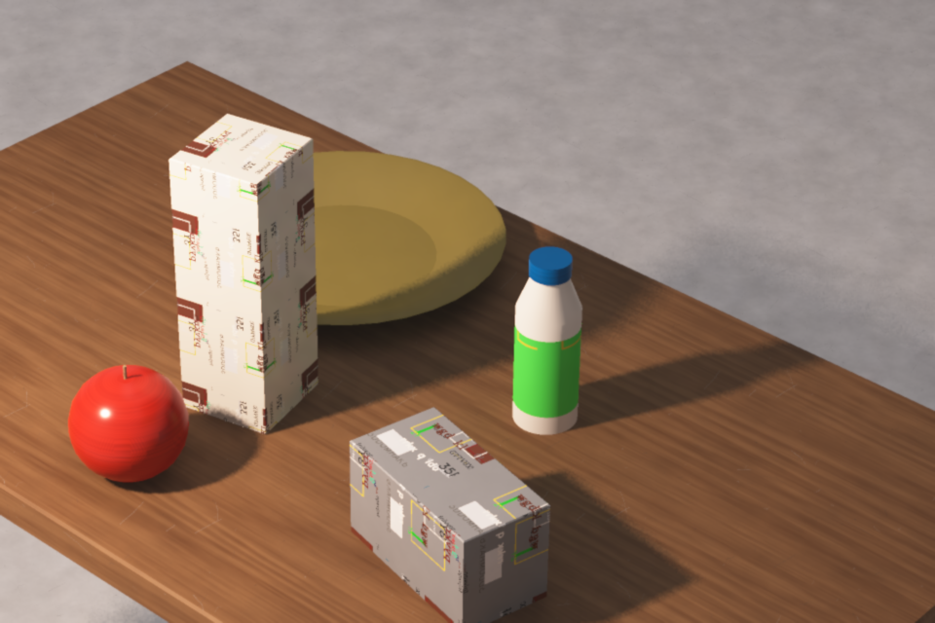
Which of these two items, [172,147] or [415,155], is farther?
[415,155]

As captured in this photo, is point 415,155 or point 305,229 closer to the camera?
point 305,229

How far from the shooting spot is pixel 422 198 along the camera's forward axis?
6.984 ft

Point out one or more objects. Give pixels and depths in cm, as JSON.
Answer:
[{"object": "bottle", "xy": [547, 346], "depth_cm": 184.0}]

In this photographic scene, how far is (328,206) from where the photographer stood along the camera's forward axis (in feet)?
6.987

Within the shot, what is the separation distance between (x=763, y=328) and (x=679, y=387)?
1.582 meters

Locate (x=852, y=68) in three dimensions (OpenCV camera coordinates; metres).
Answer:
(0.599, -0.378, 4.101)

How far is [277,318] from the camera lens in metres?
1.843

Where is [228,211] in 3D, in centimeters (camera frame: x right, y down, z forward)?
(-16.2, -6.8, 178.7)

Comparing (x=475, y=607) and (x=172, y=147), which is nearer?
(x=475, y=607)

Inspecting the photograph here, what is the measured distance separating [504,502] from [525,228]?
0.465 metres

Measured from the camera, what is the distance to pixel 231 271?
5.950ft

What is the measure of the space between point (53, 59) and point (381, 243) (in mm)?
2114

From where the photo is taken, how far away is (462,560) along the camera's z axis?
5.466 ft

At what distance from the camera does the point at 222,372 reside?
73.51 inches

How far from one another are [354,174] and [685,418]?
400 mm

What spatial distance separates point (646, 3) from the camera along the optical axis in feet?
14.030

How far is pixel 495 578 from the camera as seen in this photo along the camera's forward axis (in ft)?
5.552
